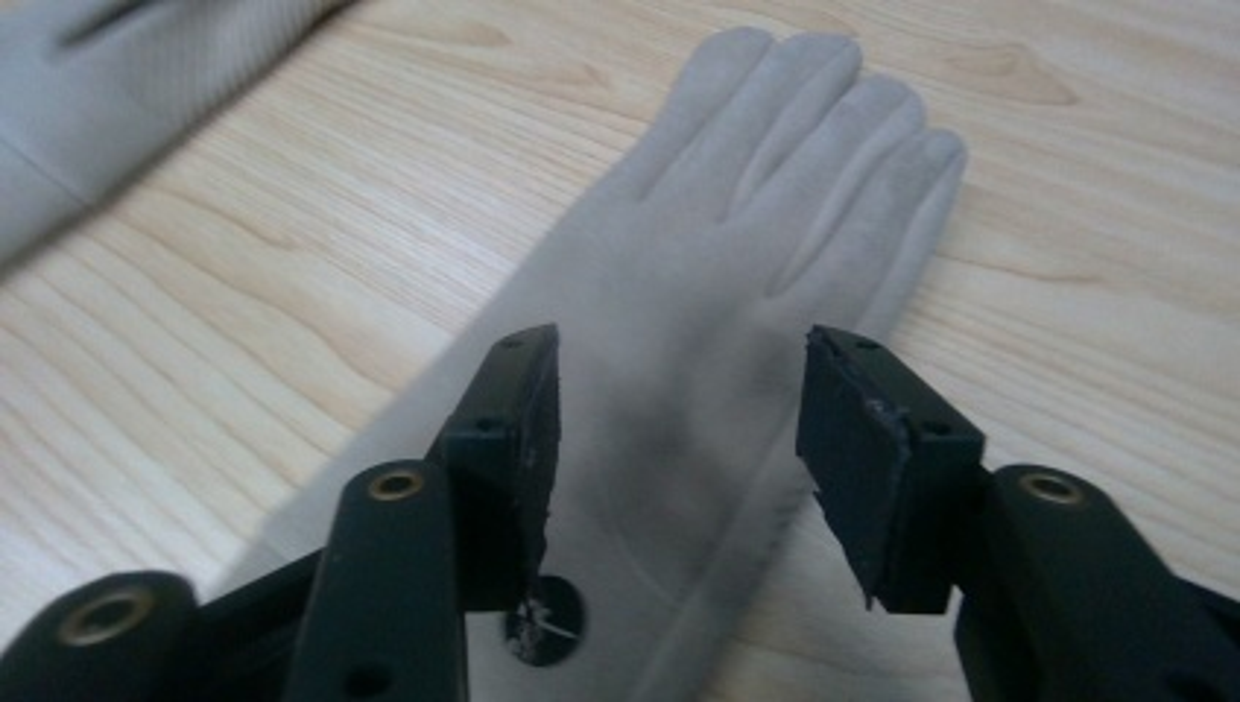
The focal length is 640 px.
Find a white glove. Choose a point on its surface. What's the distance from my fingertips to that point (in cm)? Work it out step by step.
Where the fingertips would meet: at (669, 387), depth ≈ 11.2 cm
White glove: at (755, 229), depth ≈ 15.8 cm
Forward = object depth - fingertip depth = 15.8 - 11.2 = 4.6 cm
Right of the fingertips ≈ 2.5 cm
Down from the fingertips ≈ -3.6 cm
Straight-line distance = sqrt(forward^2 + right^2 + down^2) = sqrt(4.6^2 + 2.5^2 + (-3.6)^2) = 6.4 cm
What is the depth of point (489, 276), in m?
0.162
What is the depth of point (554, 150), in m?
0.181
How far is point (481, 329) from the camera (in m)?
0.153
